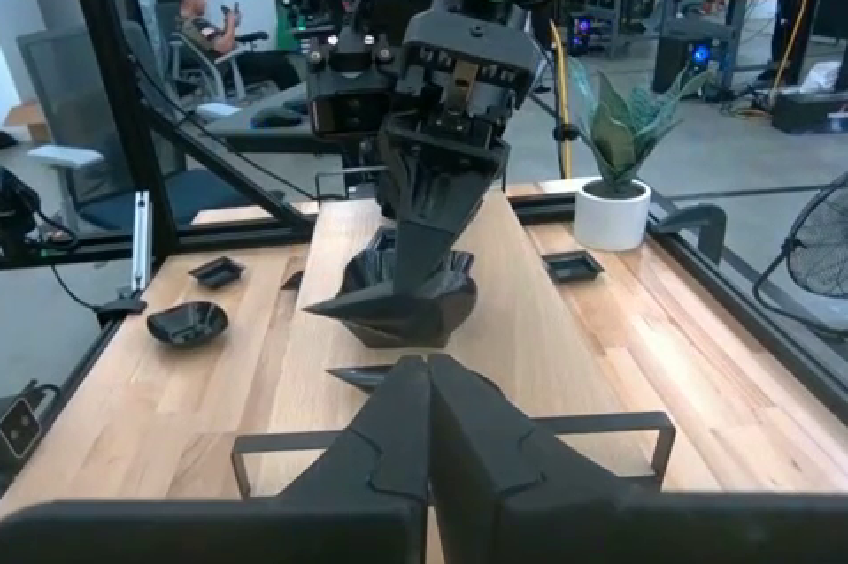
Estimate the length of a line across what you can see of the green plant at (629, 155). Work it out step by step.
Actual span ≈ 14.0 cm
Edge pixels: (625, 197), (636, 88)
Span in pixels = √((636 − 625)² + (197 − 88)²) = 110 px
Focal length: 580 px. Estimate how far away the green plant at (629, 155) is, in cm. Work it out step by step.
Depth = focal length × actual span ÷ span in pixels = 580 × 14.0 ÷ 110 = 73.8 cm
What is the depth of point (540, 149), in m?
3.33
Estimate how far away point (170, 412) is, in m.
0.57
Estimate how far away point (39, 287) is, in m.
2.64
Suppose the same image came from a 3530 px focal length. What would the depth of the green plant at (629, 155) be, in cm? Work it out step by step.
Depth = focal length × actual span ÷ span in pixels = 3530 × 14.0 ÷ 110 = 449.3 cm
